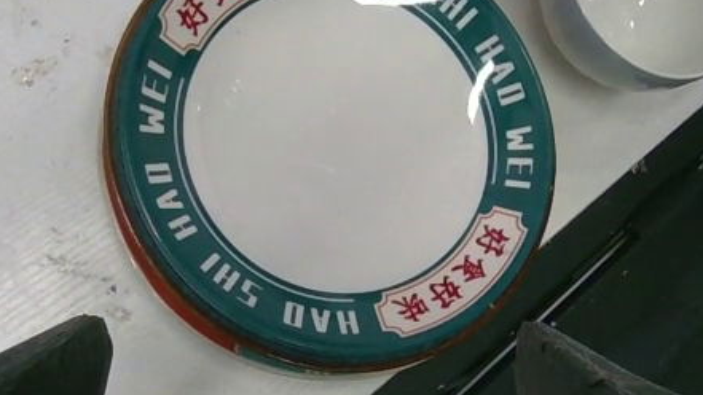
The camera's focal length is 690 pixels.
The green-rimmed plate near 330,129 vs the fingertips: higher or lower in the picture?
The green-rimmed plate near 330,129 is higher in the picture.
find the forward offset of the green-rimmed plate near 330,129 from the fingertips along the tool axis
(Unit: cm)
17.1 cm along the approach axis.
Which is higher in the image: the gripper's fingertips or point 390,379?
In the image, the gripper's fingertips appear higher than point 390,379.
